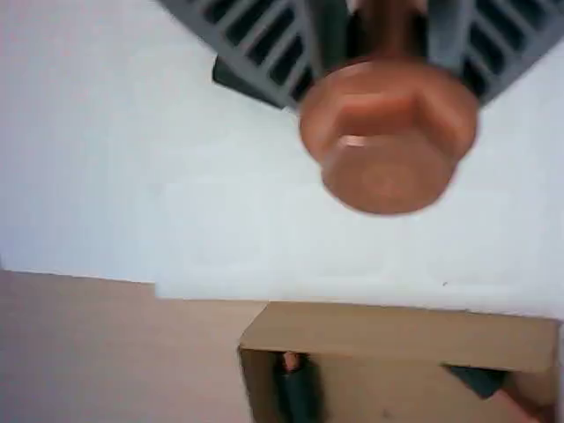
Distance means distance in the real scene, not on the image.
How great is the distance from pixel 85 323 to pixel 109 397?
0.182 feet

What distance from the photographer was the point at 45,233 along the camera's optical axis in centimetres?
31.0

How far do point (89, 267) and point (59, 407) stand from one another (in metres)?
0.098

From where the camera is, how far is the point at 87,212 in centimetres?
31.8

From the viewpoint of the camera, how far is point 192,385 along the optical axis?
1.020ft

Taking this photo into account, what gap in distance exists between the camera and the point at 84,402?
0.932 feet

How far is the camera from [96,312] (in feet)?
1.008

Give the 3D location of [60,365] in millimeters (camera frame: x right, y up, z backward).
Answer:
(-152, -114, -288)

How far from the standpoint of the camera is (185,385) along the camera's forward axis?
309mm

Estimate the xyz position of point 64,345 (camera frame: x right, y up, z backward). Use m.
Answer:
(-0.151, -0.101, -0.293)

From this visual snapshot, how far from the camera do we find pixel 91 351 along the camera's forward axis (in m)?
0.297

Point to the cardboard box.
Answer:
(396,335)

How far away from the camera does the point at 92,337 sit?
30.0cm

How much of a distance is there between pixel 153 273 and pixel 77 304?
0.193 feet

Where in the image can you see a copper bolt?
[389,133]

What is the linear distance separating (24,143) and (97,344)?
168 mm
